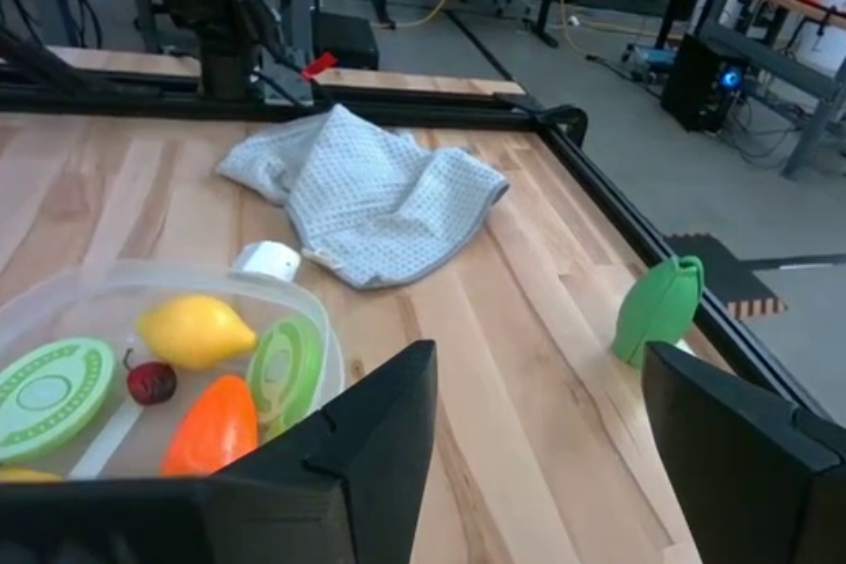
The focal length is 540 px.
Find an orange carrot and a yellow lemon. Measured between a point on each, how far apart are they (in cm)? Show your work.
Orange carrot: pixel (218, 432), depth ≈ 24.6 cm
Yellow lemon: pixel (196, 332), depth ≈ 29.6 cm
Offset in the image plane ≈ 5.6 cm
Depth offset = 29.6 - 24.6 = 5.0 cm
Straight-line distance = sqrt(offset in the image plane^2 + depth offset^2) = sqrt(5.6^2 + 5.0^2) = 7.5 cm
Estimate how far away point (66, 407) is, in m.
0.255
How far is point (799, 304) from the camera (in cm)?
219.1
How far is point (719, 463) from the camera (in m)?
0.079
